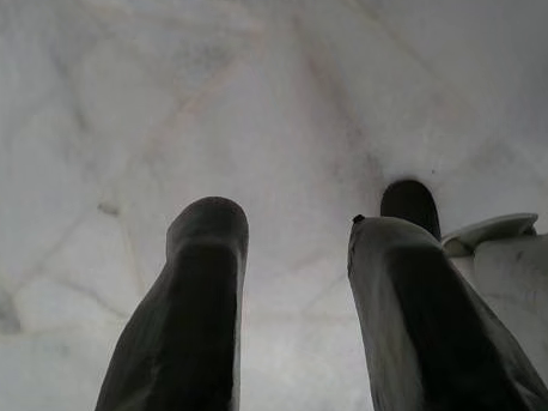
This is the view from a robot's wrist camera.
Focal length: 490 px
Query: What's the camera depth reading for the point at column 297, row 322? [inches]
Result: 26.7in
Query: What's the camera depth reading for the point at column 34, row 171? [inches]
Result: 27.5in
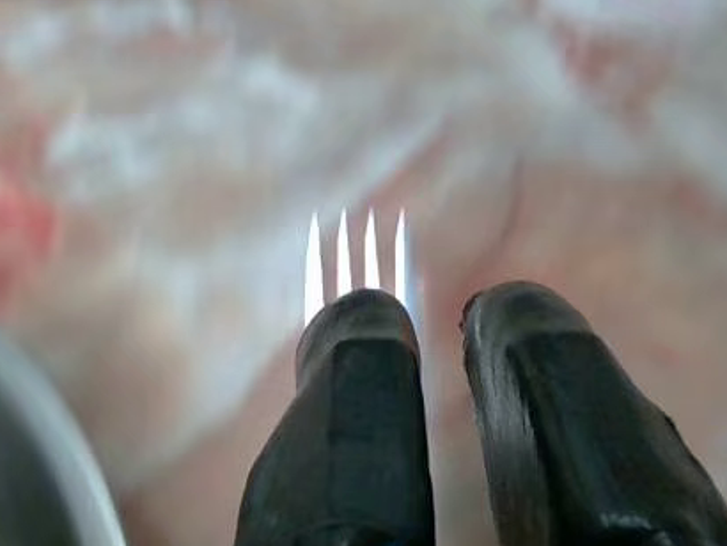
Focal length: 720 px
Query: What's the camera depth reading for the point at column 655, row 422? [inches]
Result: 2.6in
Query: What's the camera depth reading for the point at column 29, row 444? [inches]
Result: 4.8in
